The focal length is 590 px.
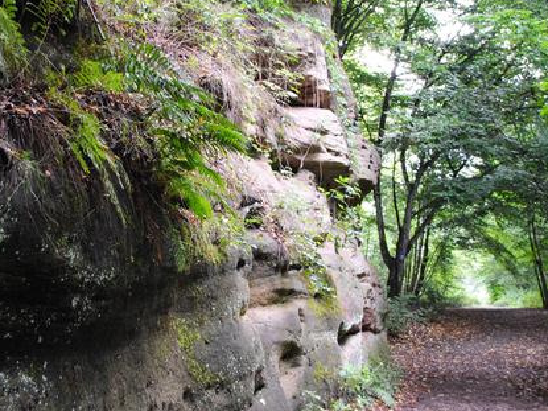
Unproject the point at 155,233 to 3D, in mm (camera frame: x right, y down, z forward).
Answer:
(-1049, 244, 5108)

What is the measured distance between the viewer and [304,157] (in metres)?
10.8

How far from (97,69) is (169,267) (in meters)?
1.89

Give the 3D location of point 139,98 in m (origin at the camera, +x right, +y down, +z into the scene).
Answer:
(-1.18, -0.93, 5.05)

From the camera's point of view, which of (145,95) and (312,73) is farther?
(312,73)

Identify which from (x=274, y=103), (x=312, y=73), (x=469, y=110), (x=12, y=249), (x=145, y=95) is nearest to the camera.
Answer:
(x=12, y=249)

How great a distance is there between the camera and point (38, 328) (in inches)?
159

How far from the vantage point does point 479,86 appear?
1634cm

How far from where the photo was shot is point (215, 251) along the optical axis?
626 cm

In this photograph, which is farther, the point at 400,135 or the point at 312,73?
the point at 400,135

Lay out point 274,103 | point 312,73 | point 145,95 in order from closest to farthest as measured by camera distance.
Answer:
point 145,95, point 274,103, point 312,73

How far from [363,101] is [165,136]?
17.7m

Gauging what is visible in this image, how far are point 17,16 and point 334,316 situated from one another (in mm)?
6692

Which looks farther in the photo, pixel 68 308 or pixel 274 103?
pixel 274 103

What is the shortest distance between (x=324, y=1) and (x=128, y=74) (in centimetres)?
1012

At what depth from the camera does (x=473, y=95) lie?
15568 mm

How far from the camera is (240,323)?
266 inches

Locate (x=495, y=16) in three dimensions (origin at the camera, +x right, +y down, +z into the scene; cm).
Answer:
(485, -414, 1316)

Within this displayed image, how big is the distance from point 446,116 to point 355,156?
3663 mm

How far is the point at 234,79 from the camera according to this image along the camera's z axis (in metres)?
7.49

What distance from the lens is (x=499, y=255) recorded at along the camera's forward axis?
74.6 feet

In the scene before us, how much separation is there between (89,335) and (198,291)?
1.73m

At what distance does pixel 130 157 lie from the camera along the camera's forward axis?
16.1 ft
